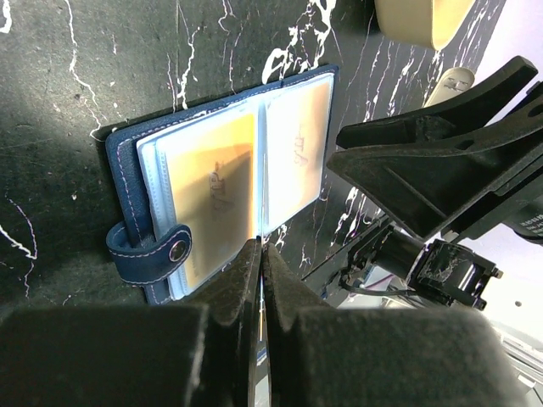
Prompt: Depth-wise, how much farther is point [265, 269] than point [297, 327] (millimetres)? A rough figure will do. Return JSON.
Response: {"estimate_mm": 75}

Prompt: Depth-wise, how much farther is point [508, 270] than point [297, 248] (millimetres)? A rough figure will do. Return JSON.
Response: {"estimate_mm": 365}

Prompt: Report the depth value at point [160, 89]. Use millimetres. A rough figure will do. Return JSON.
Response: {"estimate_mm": 132}

